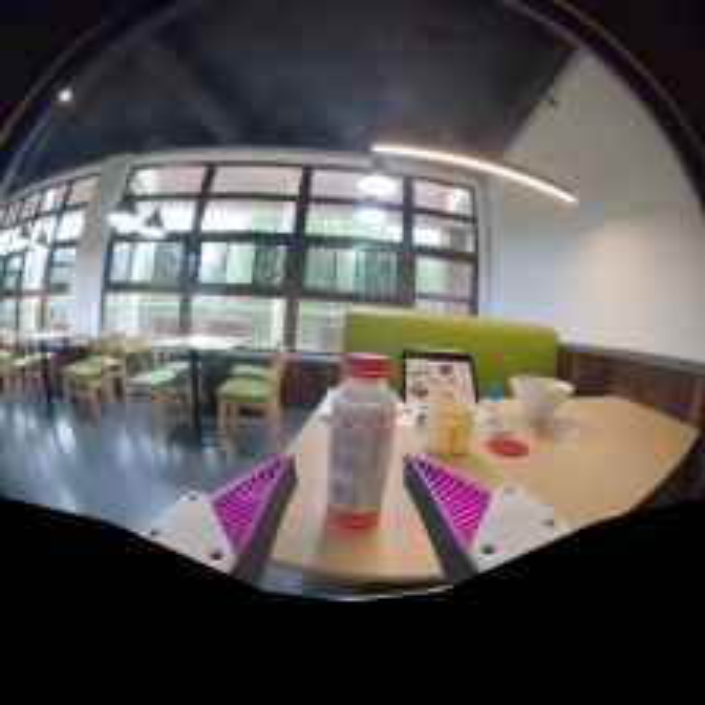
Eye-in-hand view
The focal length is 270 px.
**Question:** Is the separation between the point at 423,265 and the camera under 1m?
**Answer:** nope

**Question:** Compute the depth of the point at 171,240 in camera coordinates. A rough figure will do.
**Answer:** It's about 2.7m away.

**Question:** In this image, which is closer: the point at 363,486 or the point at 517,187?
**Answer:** The point at 363,486, by the look of it.

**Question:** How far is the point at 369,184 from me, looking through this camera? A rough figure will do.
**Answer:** 1.9m from the camera.

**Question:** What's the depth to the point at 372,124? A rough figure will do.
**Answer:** 2.2m or so.

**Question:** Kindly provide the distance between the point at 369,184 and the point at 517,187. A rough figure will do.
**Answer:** Estimated: 1.5m.

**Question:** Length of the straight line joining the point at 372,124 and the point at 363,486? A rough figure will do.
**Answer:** roughly 3.3m

